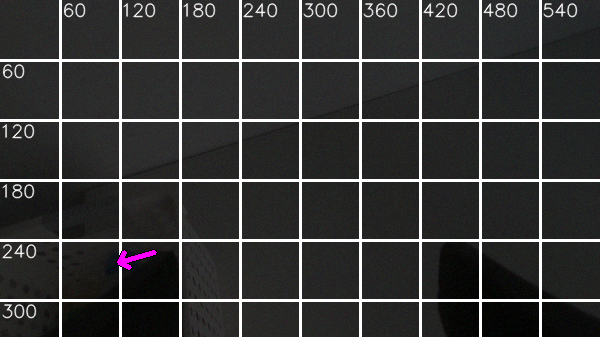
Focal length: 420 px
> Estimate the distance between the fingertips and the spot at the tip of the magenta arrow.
around 35.9 cm
